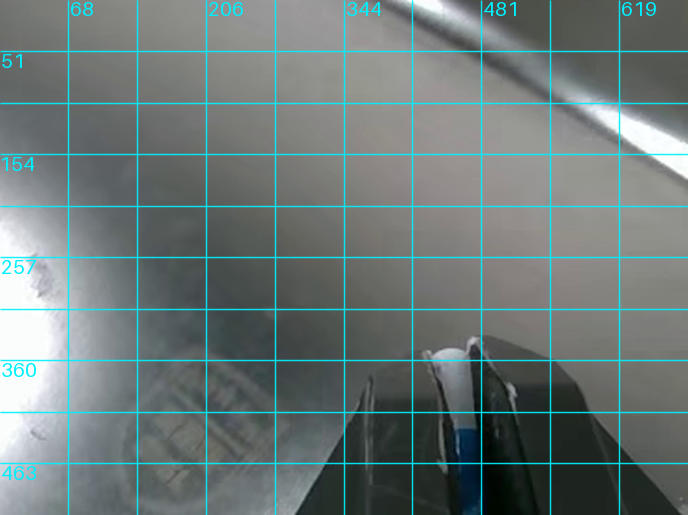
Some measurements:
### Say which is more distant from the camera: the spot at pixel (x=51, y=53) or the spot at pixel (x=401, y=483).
the spot at pixel (x=51, y=53)

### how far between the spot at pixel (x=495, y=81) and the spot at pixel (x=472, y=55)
0.7 cm

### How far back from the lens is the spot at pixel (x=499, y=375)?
8.2 cm

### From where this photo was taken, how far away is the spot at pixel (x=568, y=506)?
6.1 cm

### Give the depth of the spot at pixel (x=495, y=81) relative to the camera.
13.5 cm

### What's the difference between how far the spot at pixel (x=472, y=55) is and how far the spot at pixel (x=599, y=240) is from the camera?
2.2 cm

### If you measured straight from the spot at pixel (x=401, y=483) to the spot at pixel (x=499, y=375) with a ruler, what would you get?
2.2 cm

